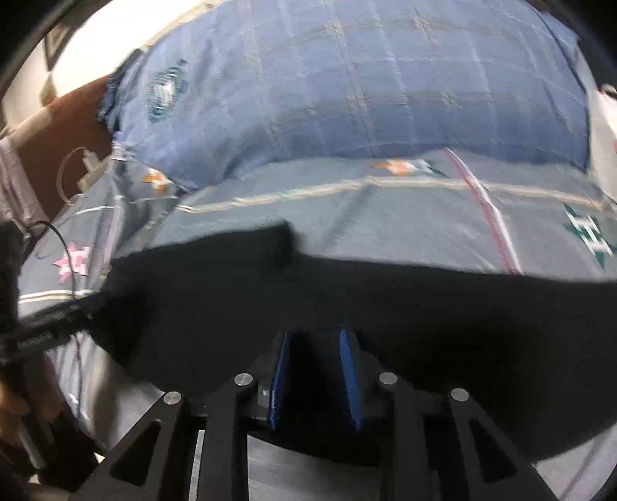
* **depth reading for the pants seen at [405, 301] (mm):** 138
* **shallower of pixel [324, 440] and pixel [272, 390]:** pixel [272, 390]
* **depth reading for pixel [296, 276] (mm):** 174
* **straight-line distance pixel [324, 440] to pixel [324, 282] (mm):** 103
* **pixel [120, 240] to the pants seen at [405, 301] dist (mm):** 462
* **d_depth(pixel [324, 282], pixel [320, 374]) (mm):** 45
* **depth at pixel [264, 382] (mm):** 75
